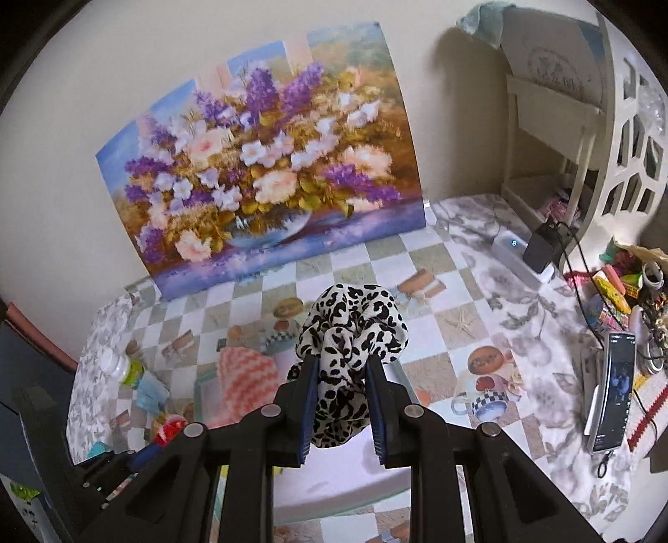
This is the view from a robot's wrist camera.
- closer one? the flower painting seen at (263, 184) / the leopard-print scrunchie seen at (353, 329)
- The leopard-print scrunchie.
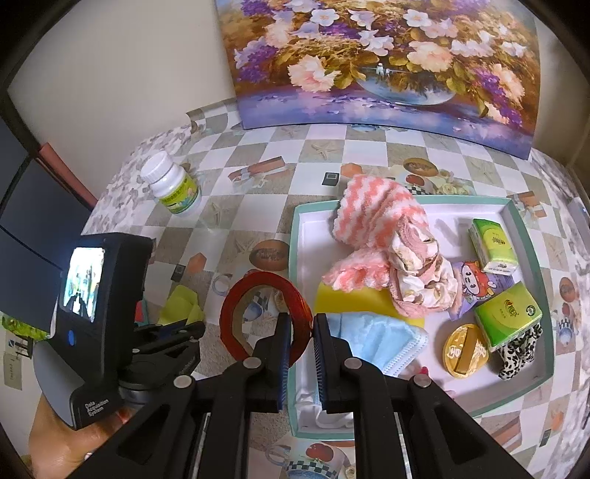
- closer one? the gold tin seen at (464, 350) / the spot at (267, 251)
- The gold tin seen at (464, 350).
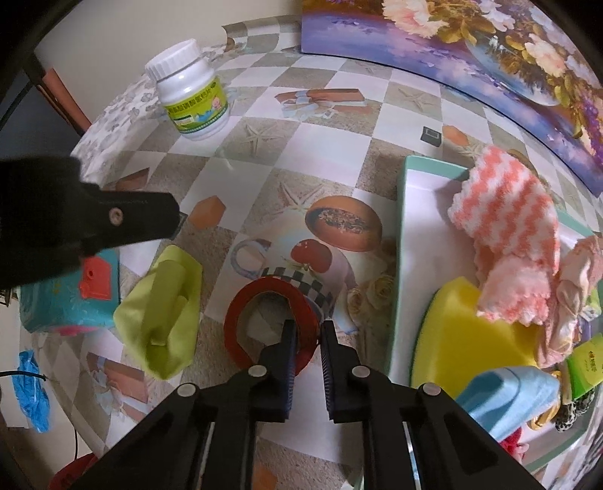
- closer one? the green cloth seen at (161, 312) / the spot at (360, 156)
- The green cloth seen at (161, 312).
